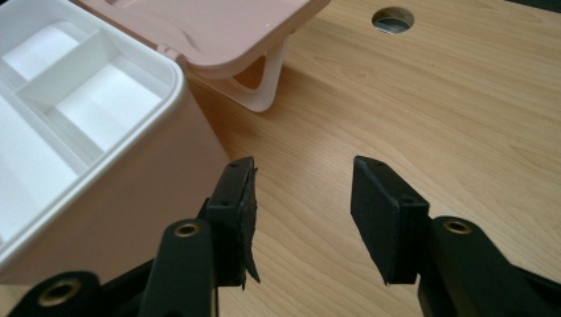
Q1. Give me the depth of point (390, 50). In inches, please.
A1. Depth: 13.1 inches.

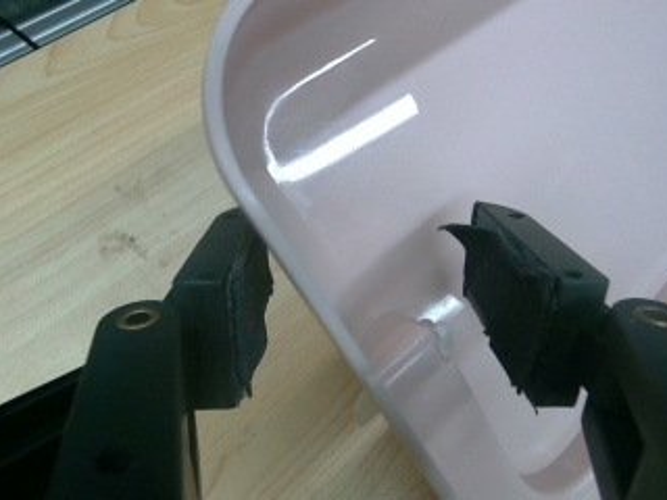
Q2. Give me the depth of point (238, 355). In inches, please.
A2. Depth: 3.3 inches.

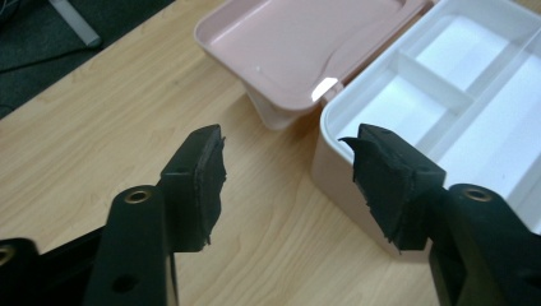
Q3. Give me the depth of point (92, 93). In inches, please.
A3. Depth: 15.1 inches.

